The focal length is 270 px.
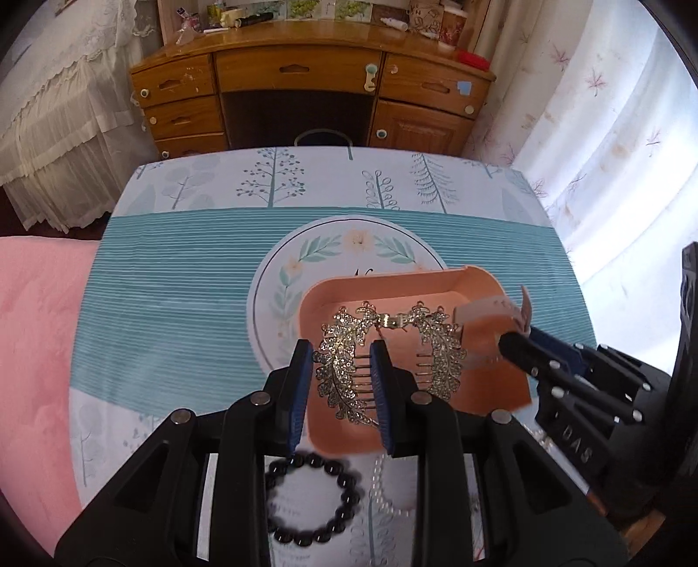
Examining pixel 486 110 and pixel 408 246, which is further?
pixel 486 110

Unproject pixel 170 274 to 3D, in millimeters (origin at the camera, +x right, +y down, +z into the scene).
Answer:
(-192, -2, 257)

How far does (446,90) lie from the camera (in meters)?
0.660

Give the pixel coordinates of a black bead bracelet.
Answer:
(314, 502)

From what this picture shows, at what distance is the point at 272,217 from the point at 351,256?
0.105m

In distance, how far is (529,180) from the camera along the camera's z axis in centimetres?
55.9

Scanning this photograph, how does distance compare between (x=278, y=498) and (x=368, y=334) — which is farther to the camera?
(x=278, y=498)

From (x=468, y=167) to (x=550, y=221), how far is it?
177 mm

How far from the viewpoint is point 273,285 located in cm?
26.3

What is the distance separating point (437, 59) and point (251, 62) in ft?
1.848

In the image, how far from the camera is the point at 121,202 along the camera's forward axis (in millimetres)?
300

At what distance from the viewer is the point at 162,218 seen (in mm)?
291

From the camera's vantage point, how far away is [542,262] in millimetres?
313

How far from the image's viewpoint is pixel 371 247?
295 mm

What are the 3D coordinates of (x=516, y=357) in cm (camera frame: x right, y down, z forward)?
(10.7, 5.0, 13.4)

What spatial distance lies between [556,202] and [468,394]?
1.755 ft

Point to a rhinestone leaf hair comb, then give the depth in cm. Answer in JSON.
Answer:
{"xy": [345, 349], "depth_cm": 13.8}

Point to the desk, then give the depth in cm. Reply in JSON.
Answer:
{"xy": [183, 279], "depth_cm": 25.6}

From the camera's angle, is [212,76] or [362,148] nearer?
[362,148]

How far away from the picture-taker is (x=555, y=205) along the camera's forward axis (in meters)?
0.466
